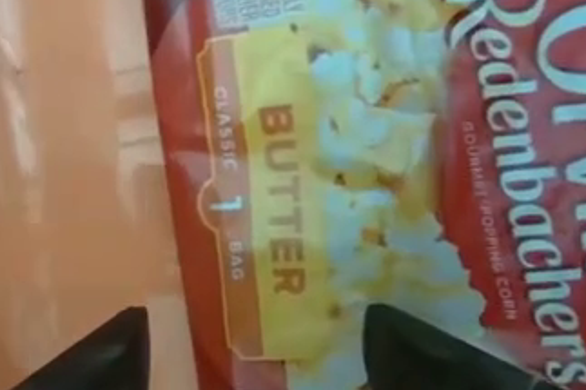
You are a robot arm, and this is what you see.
Lateral shift needed to align the end effector with the face-up red butter popcorn packet at (441, 193) (cm)?
2.9 centimeters to the right.
The face-up red butter popcorn packet at (441, 193): does the gripper go up or down in its camera picture to point straight at it?
Head up to aim at the face-up red butter popcorn packet at (441, 193).
So how far away from us is the face-up red butter popcorn packet at (441, 193) in this picture (cm)?
About 9.7 centimeters from the camera.
